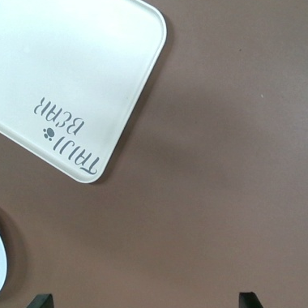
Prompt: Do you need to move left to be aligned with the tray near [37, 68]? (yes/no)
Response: yes

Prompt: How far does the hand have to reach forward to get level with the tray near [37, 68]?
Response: approximately 32.9 cm

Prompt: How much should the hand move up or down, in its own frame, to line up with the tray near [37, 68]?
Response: 19.6 cm up

